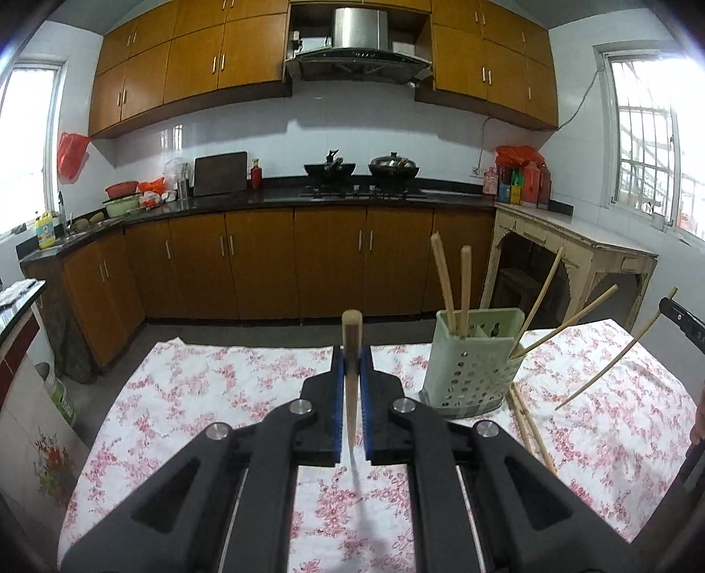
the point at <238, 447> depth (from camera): 6.6 cm
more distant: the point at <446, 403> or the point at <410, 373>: the point at <410, 373>
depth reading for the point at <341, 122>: 163.2 cm
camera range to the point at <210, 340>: 144.7 cm
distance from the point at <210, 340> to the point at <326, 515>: 148.8 cm
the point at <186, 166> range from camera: 159.0 cm
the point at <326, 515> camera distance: 20.8 cm
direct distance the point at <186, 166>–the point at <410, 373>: 205.4 cm
